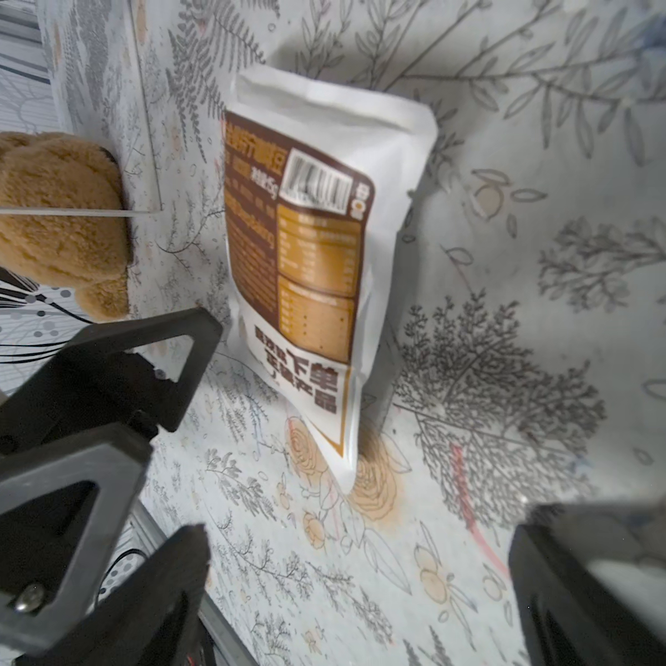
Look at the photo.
Moving straight along its axis, the tool tip reaches the level of the brown teddy bear near (51,170) after 25.5 cm.
In the wrist view, the vertical jog that puts the tool tip in line with the brown teddy bear near (51,170) is 6.4 cm up.
Measured against the claw, the brown teddy bear near (51,170) lies left.
